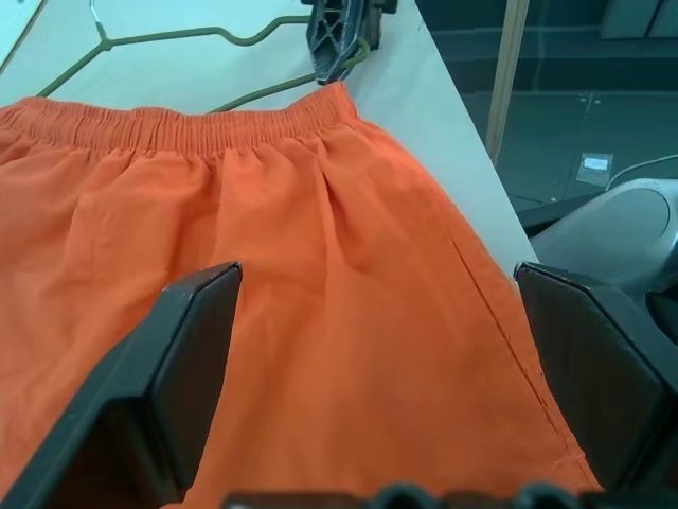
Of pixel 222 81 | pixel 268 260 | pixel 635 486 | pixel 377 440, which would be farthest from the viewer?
pixel 222 81

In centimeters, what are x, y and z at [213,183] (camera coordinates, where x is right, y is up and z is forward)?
(-6.5, 3.8, 21.7)

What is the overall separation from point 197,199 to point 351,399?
123 mm

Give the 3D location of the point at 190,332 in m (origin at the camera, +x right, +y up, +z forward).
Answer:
(-0.025, -0.013, 0.070)

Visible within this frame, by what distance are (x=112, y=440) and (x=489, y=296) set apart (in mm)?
124

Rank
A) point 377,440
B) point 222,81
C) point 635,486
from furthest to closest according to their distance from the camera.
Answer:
1. point 222,81
2. point 377,440
3. point 635,486

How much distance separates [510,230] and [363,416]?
4.44 inches

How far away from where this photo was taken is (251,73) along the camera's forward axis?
0.323m

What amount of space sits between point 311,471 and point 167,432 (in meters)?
0.075

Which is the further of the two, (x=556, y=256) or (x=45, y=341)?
(x=556, y=256)

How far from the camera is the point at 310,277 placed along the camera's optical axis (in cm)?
17.4

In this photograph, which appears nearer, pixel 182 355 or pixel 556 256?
pixel 182 355

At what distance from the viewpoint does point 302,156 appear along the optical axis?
8.62 inches

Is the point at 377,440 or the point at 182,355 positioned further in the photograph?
the point at 377,440

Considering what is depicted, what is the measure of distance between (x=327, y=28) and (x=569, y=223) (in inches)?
10.05

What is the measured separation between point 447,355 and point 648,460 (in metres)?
0.078

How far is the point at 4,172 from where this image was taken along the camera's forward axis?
8.48 inches

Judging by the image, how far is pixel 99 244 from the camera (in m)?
0.180

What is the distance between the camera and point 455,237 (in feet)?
0.538

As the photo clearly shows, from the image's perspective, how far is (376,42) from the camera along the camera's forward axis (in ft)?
0.973

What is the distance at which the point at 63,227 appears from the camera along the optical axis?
19.3 cm

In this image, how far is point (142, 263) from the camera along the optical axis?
17.7 cm

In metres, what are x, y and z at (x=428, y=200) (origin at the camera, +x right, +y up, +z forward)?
(0.037, 0.023, 0.175)
